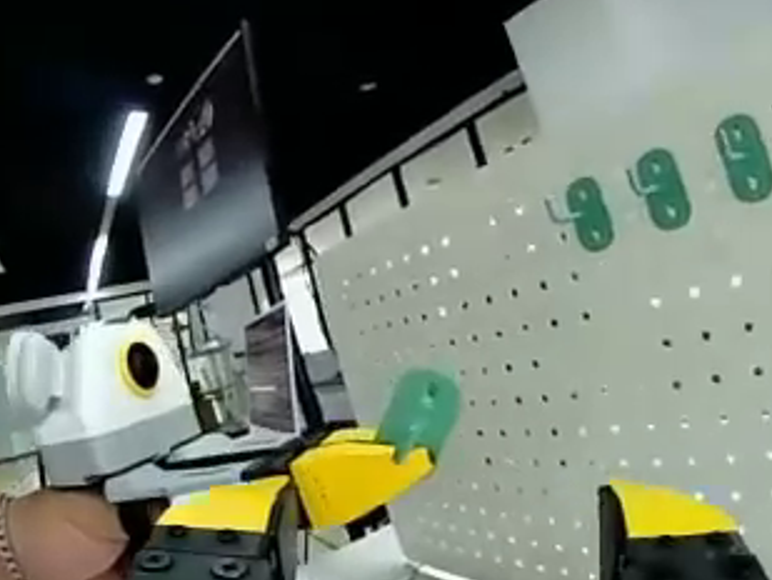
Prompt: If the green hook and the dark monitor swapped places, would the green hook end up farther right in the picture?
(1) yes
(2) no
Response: (2) no

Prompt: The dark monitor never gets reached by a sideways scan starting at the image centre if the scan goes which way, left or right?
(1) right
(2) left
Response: (1) right

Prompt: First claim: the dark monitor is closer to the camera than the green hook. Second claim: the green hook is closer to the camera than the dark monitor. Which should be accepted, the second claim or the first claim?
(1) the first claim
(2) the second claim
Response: (2) the second claim

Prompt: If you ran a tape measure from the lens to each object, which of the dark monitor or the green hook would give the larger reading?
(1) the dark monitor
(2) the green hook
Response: (1) the dark monitor

